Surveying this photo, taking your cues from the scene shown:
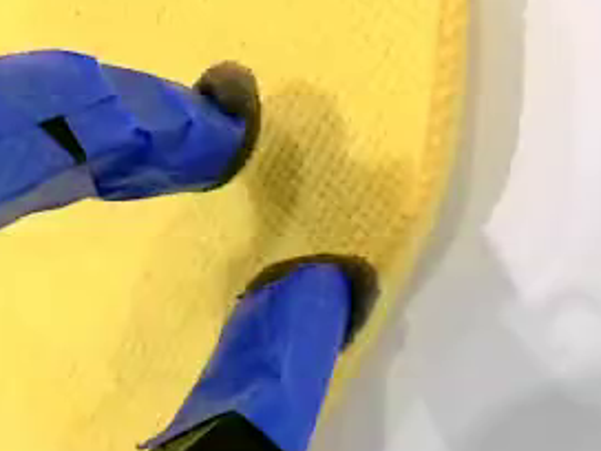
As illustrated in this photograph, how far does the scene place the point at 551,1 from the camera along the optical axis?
0.15 metres

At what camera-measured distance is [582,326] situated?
0.517 ft

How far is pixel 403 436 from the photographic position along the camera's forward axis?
0.576ft

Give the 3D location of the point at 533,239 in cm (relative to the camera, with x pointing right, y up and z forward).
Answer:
(3.8, -0.2, 16.0)

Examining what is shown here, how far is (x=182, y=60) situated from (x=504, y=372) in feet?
0.24

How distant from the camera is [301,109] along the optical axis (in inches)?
6.23

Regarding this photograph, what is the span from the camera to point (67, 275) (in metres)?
0.18

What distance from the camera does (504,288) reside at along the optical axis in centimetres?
16.3

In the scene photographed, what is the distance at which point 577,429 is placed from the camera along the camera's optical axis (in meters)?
0.16

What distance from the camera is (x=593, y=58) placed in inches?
5.95

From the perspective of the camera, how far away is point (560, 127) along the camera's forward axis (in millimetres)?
155

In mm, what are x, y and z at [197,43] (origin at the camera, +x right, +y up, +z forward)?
(-17, 30, 164)

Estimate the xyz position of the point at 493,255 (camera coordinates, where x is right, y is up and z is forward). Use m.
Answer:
(0.032, -0.005, 0.163)
